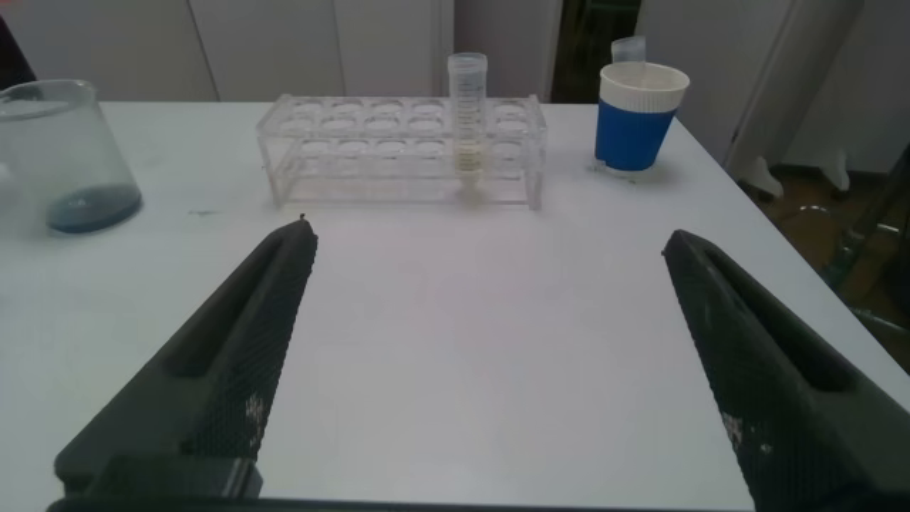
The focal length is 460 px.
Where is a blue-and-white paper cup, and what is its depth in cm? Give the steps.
Position in the image: (627, 125)
Opposite edges: (638, 171), (645, 63)
Span in the image = sqrt((645 - 638)**2 + (171 - 63)**2) = 108 px
Real span ~ 10.1 cm
Depth = focal length * real span / span in the image = 460 * 10.1 / 108 = 43.0 cm
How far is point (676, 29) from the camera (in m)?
1.377
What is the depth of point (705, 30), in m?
1.363
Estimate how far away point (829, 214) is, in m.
1.611
